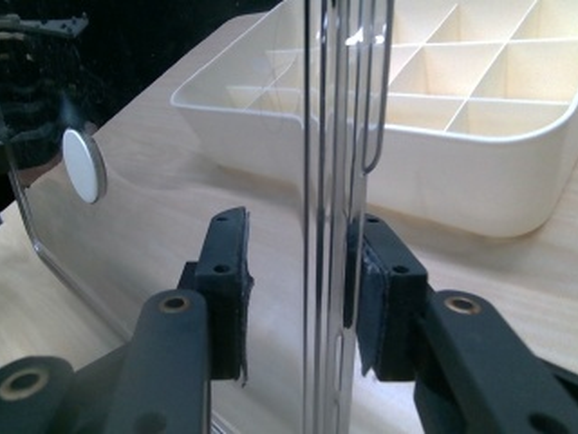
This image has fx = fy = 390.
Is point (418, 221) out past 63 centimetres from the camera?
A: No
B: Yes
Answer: A
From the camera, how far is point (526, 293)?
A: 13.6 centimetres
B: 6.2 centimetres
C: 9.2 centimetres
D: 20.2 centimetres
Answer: D
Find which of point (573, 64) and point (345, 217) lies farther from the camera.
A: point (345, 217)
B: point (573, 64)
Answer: B
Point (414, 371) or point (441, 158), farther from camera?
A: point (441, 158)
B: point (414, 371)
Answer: A
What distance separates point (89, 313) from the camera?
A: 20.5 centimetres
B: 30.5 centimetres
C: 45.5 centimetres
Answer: B
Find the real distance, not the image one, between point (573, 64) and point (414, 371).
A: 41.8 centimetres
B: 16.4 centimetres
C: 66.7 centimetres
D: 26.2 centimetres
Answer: D
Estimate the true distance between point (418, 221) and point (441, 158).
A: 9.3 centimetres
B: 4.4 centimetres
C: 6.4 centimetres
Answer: C
